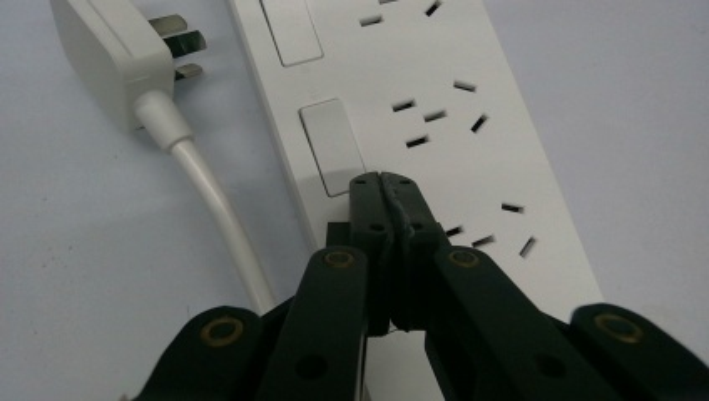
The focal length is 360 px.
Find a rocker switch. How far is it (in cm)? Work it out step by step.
Location: (331, 142)
Edge pixels: (313, 154), (353, 141)
Apparent size = √((353 − 313)² + (154 − 141)²) = 42 px
Physical size ≈ 1.3 cm
Depth = focal length × physical size / apparent size = 360 × 1.3 / 42 = 11.1 cm
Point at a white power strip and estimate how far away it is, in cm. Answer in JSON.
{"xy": [433, 76], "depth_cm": 12.3}
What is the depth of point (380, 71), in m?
0.120
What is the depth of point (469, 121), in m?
0.122
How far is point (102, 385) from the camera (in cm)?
11.6
